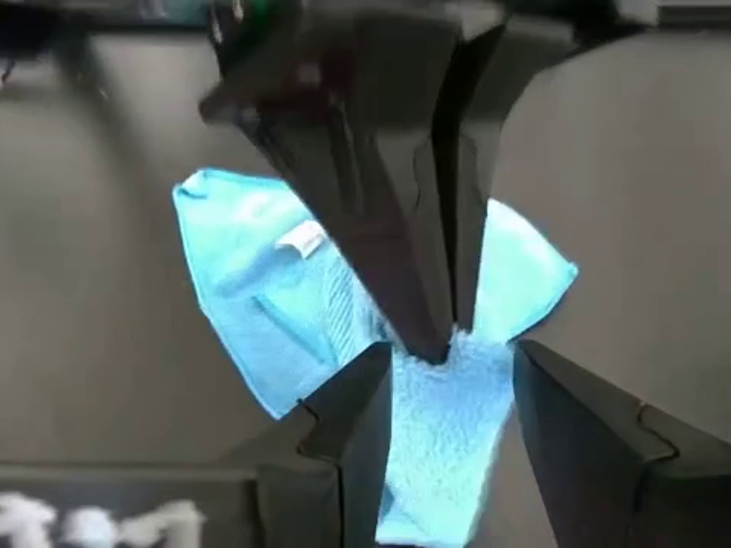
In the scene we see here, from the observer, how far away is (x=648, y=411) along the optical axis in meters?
0.068

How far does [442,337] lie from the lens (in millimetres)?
115

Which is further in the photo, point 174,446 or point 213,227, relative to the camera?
point 213,227

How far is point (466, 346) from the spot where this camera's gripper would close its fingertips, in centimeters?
1.5

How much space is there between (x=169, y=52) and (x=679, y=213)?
40.1 cm

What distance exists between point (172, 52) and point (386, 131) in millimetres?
386

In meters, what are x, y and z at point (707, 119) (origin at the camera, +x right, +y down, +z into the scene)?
(0.241, -0.109, 0.328)

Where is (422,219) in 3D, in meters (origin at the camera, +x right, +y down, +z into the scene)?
(0.012, -0.012, 0.105)

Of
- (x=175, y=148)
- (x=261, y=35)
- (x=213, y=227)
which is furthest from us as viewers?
(x=175, y=148)

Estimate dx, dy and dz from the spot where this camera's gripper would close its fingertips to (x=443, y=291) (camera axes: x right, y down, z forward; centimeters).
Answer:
(-0.1, -1.5, 0.4)

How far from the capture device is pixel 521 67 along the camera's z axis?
0.110 m

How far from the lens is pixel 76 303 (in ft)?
0.974

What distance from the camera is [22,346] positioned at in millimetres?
286

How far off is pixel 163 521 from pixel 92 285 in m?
0.303

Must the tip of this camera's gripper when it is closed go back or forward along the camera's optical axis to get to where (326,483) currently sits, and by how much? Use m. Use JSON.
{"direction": "back", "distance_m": 0.055}

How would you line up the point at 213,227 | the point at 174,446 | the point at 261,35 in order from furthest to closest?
the point at 213,227 → the point at 174,446 → the point at 261,35

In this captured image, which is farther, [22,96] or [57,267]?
[22,96]

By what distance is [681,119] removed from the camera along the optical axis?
330 millimetres

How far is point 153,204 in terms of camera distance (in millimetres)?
331

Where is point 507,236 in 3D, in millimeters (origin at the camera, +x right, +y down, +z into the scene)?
(85, -22, 287)

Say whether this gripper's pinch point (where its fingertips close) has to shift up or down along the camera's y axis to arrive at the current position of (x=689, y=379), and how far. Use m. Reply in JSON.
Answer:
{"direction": "down", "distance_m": 0.035}

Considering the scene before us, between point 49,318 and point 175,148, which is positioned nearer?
point 49,318

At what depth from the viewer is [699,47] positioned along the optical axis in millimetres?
366

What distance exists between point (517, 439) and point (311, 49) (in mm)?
205

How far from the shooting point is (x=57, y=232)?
1.071 ft

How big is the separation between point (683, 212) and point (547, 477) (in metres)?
0.274

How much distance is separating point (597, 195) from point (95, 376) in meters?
0.310
